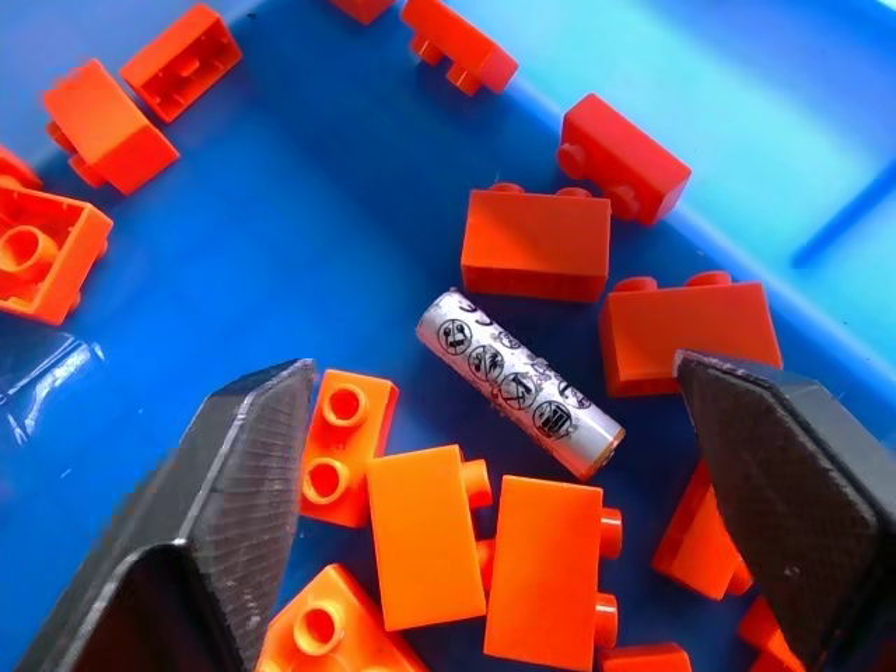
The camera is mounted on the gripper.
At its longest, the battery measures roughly 5cm.
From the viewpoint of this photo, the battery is 11cm away.
